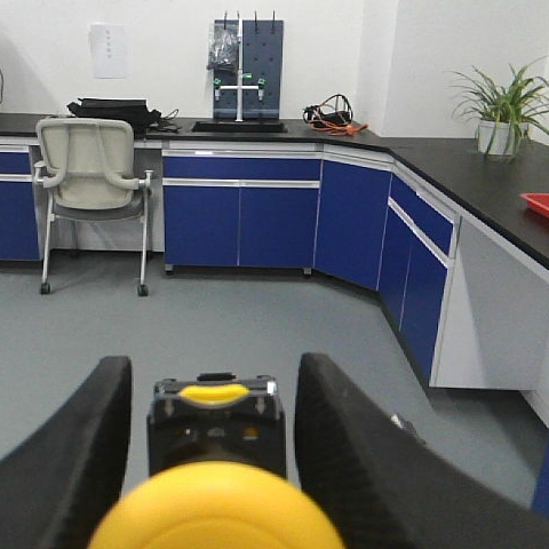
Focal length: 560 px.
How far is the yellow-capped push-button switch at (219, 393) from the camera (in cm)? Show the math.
Physical size: about 1.4 cm
Edge pixels: (180, 396), (248, 392)
Size in pixels = sqrt((248 - 180)^2 + (396 - 392)^2) = 68 px
Distance = focal length * physical size / size in pixels = 560 * 1.4 / 68 = 11.5 cm
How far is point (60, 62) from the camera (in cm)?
335.8
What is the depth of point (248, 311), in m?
2.631
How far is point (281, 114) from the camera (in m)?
3.405
